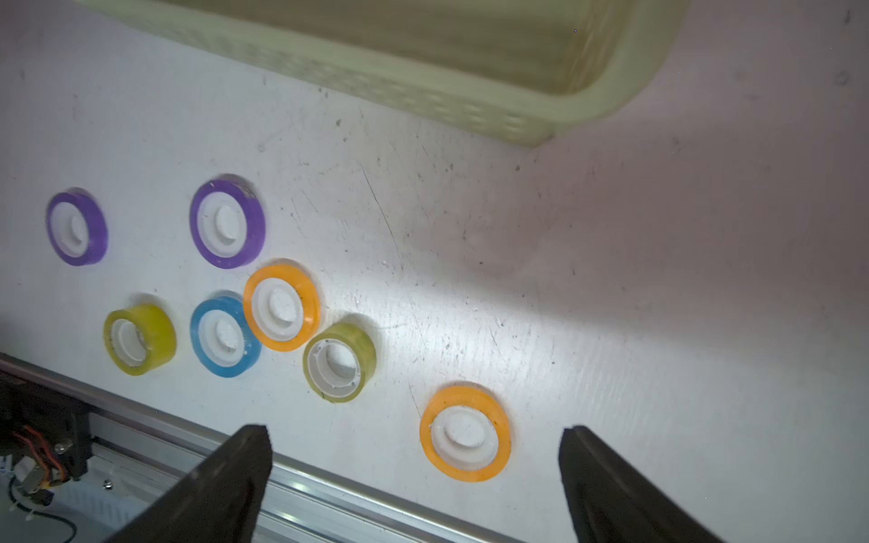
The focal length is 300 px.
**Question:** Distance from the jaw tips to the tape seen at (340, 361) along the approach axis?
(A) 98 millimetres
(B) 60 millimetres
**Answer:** (A) 98 millimetres

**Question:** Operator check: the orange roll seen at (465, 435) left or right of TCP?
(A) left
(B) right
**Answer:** (B) right

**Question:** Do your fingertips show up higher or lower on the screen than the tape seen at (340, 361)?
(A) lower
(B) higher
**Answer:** (A) lower

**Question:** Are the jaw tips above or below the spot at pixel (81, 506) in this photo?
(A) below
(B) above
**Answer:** (B) above

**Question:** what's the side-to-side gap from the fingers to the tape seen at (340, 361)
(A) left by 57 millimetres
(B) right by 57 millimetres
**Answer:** (A) left by 57 millimetres

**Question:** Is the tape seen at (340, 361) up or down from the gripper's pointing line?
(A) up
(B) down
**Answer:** (B) down

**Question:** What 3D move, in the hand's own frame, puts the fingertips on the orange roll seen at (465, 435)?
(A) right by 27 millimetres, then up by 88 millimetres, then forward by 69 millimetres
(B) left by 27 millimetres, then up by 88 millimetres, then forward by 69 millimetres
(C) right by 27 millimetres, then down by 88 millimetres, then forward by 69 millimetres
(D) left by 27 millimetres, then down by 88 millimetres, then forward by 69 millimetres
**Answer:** (C) right by 27 millimetres, then down by 88 millimetres, then forward by 69 millimetres

